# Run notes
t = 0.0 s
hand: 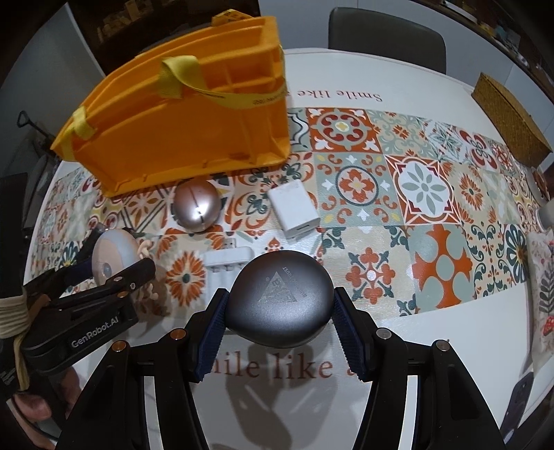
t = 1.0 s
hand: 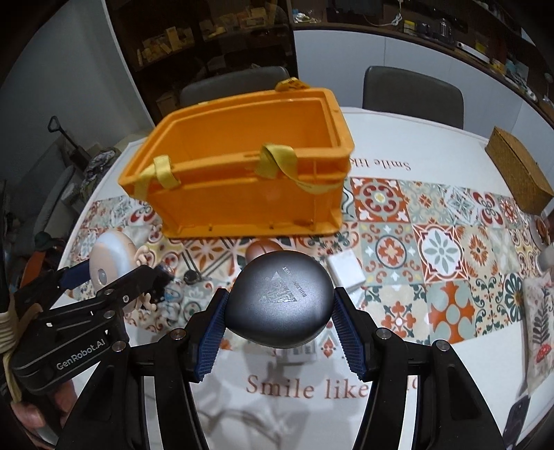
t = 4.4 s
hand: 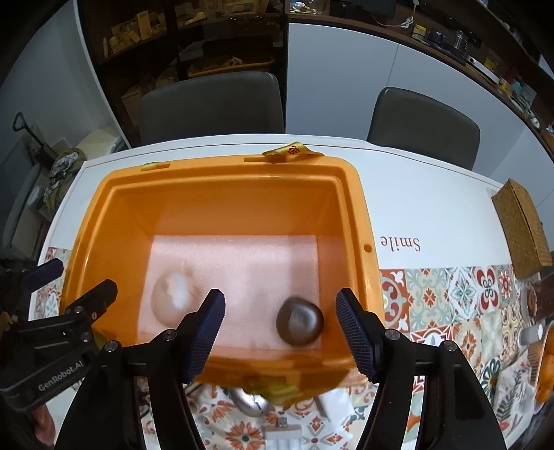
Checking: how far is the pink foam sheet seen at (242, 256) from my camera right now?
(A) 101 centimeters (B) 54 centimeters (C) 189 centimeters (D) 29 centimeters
(D)
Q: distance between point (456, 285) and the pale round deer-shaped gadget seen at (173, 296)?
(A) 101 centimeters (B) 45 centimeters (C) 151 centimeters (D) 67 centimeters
(B)
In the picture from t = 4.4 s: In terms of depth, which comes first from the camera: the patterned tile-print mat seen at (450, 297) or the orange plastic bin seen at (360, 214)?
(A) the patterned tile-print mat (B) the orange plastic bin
(B)
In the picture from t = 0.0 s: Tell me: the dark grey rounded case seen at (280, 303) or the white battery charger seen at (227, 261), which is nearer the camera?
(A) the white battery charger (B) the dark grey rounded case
(B)
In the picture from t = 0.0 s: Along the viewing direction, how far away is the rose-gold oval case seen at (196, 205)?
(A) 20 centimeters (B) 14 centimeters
(A)
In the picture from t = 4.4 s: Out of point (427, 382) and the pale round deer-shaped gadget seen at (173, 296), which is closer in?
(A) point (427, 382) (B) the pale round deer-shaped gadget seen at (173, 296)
(A)
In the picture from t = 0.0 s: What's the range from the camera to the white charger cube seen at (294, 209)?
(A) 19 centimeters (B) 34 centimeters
(A)
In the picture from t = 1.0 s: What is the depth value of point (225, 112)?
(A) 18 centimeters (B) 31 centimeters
(B)
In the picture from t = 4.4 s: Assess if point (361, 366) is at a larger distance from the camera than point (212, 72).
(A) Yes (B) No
(B)
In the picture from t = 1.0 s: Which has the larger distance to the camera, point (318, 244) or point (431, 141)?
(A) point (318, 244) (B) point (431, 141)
(B)
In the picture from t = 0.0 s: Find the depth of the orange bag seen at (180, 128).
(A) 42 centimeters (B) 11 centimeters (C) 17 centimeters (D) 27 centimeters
(C)
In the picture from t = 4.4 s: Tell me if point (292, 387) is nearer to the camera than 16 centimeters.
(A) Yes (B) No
(A)
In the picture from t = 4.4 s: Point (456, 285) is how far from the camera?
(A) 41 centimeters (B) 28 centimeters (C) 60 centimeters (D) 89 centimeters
(B)
